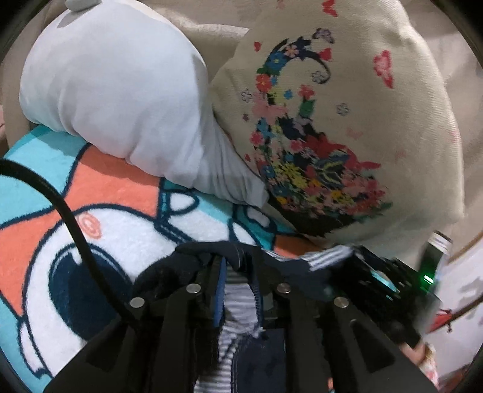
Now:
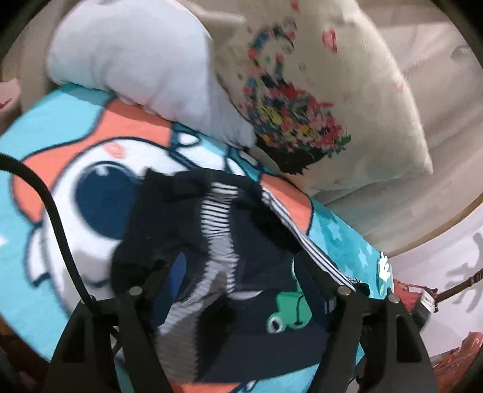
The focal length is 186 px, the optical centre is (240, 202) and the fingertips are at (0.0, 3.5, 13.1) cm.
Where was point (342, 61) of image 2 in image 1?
[398, 101]
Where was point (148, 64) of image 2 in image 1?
[118, 105]
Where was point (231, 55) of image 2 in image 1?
[233, 85]
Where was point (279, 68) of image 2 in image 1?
[306, 109]
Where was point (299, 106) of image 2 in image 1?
[331, 165]
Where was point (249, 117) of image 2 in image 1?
[260, 173]
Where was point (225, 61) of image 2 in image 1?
[224, 94]
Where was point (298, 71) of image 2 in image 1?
[335, 115]
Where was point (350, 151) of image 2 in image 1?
[387, 216]
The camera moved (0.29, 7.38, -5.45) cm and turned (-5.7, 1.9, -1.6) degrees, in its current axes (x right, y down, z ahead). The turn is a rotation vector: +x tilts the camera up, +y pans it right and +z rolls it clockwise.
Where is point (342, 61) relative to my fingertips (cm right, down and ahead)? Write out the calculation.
In image 1: (398, 101)
Lens distortion: too large to triangulate
Estimated depth ≈ 12.9 cm
Right of the camera ≈ 10.6 cm
Down from the camera ≈ -14.8 cm
Offset = (right, down, depth) − fingertips = (10.6, -14.8, 12.9) − (0.0, 3.5, 13.1) = (10.6, -18.3, -0.2) cm
Between the fingers? no
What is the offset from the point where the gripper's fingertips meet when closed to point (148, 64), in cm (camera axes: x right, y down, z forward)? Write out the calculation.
In image 1: (118, 105)
Lens distortion: noticeable, but triangulation still works here
With the camera's turn undone = (118, 105) rotated by (5.7, -1.9, 1.6) degrees = (104, 74)
Shift in x = 104 − 148 = -44 px
Pixels from centre = 104 − 240 = -136 px
Depth = (focal length × move right − pixels from centre × move ahead) / shift = (186 × 0.29 − (-136) × (-5.45)) / (-44) = (53.94 − 741.2) / (-44) = -687.26 / (-44) = 15.6 cm
Right of the camera ≈ -11.0 cm
Down from the camera ≈ -16.6 cm
Offset = (right, down, depth) − fingertips = (-11.0, -16.6, 15.6) − (0.0, 3.5, 13.1) = (-11.0, -20.1, 2.5) cm
Between the fingers? no
